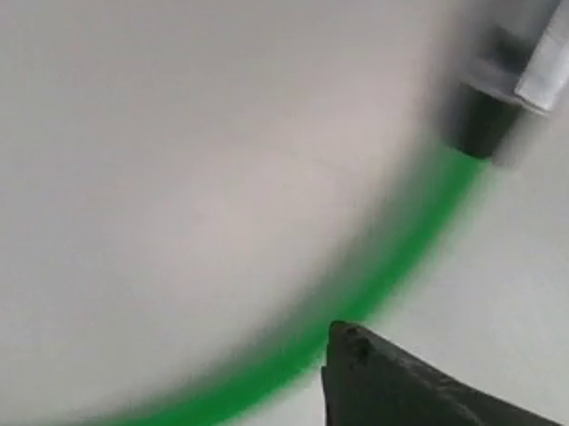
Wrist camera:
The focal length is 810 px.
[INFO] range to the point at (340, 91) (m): 0.259
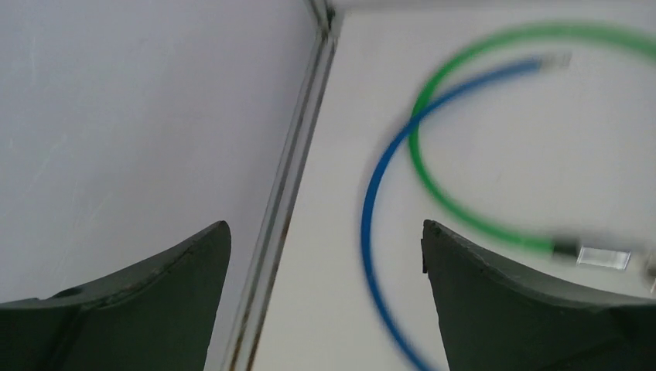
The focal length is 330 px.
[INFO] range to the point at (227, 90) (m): 0.379
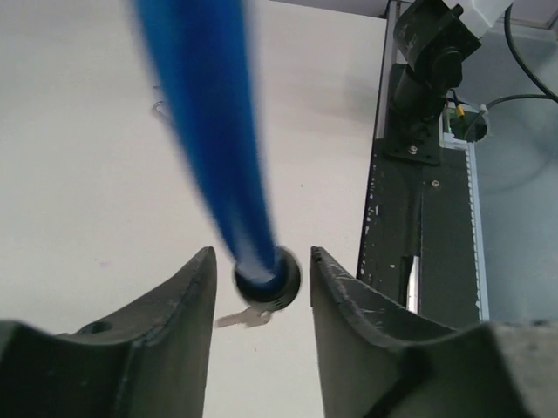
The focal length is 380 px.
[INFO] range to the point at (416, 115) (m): 0.499
